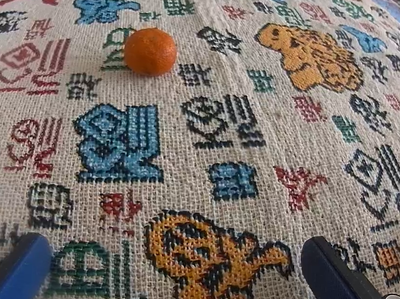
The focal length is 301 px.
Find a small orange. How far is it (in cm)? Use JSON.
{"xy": [150, 51], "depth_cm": 16.3}
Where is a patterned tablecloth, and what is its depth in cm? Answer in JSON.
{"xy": [228, 121], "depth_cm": 15.9}
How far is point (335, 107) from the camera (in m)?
0.176
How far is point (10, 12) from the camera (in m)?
0.224
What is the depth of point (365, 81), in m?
0.202
